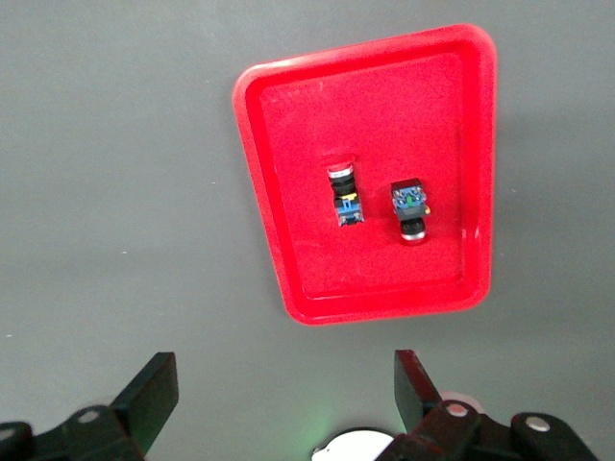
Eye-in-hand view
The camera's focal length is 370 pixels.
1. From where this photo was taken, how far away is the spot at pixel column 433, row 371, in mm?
570 millimeters
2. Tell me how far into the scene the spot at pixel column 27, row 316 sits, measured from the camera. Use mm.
569 millimeters
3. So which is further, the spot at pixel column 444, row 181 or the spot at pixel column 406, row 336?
the spot at pixel column 406, row 336
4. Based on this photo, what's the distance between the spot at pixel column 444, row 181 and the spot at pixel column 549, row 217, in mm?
140 millimeters
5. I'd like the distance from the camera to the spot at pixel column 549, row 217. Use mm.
452 millimeters
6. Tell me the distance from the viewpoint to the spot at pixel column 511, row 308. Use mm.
512 millimeters
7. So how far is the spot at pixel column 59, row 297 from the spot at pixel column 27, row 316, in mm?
73 millimeters
